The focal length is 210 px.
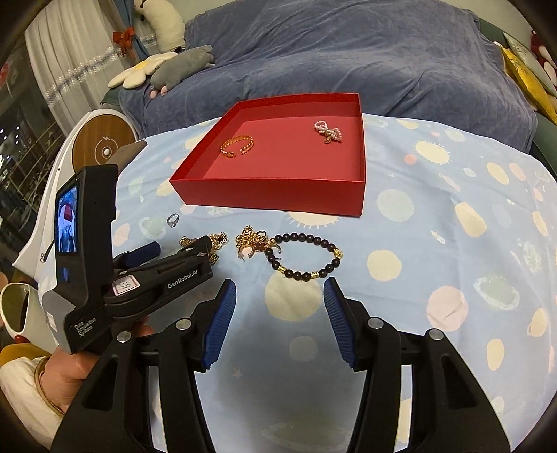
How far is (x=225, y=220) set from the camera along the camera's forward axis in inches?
10.08

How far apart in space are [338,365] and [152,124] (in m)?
1.322

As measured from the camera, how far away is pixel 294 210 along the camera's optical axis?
9.39 inches

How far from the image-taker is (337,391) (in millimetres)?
126

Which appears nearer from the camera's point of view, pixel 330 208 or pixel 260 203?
pixel 330 208

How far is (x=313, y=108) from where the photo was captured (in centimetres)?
35.1

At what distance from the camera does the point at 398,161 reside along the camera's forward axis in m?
0.254

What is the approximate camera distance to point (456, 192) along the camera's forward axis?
0.197 meters

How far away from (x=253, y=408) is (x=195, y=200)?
0.833 ft

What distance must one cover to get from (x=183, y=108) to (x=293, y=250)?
1.019 m

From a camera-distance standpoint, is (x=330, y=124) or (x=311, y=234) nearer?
(x=311, y=234)

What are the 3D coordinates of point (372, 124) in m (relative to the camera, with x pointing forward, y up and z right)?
(0.321, 0.178, 0.165)

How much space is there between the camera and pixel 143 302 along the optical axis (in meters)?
0.107

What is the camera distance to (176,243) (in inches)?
9.89

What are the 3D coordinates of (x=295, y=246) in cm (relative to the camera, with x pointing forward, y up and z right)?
(21.5, -2.0, 1.6)

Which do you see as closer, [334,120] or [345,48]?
[334,120]

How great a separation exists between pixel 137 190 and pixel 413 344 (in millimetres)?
456

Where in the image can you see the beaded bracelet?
(306, 258)
